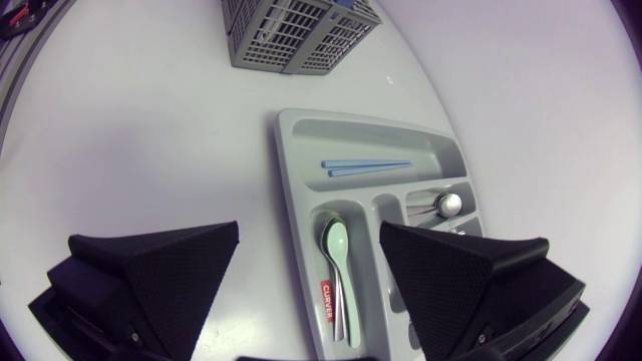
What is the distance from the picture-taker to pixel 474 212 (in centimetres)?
32.3

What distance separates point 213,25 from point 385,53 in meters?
0.409

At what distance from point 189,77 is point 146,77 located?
0.047 metres

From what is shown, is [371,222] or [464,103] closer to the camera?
[371,222]

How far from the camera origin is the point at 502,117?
43.4 cm

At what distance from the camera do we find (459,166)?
1.190 ft

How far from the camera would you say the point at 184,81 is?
195 mm

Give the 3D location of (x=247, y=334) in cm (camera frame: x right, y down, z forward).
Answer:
(-5.3, 13.5, 14.6)

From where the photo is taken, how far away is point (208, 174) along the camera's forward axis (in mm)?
181

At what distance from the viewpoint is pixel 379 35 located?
52.6 cm

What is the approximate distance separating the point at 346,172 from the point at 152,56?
0.259 meters

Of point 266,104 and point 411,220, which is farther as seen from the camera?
point 411,220

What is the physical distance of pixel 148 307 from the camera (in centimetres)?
3.7

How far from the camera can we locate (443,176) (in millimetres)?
387

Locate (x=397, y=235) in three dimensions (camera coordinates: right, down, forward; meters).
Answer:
(0.036, 0.027, 0.087)

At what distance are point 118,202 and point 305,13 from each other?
0.235 metres

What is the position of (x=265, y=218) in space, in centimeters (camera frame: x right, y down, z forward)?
(-4.1, 4.3, 19.5)

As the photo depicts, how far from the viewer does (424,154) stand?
0.386 metres

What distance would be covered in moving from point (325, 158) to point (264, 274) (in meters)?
0.138

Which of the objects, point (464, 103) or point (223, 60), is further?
point (464, 103)

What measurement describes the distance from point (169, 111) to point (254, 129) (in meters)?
0.088

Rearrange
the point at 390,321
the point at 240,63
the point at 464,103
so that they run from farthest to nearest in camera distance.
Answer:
the point at 464,103 → the point at 240,63 → the point at 390,321

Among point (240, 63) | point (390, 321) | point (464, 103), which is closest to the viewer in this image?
point (390, 321)
